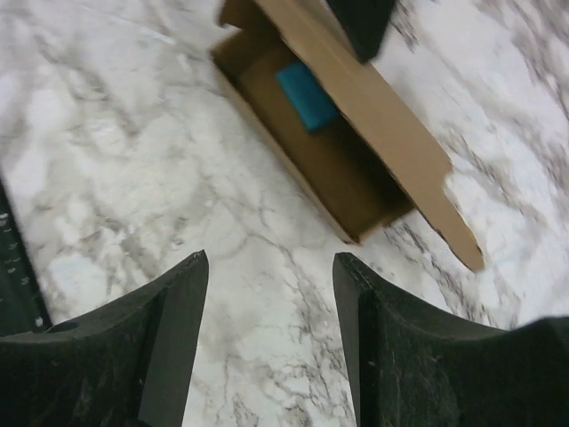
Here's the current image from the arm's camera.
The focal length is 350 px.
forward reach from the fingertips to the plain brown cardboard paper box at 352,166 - 14.6 centimeters
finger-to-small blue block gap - 19.1 centimeters
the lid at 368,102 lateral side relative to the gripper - right
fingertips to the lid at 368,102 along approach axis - 10.0 centimeters
